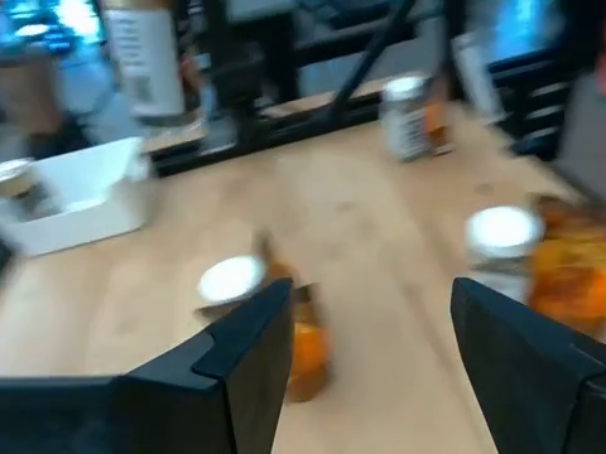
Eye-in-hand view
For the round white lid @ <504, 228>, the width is 5 cm.
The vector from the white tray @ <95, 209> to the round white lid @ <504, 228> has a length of 50 cm.
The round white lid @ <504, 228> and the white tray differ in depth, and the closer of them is the round white lid.
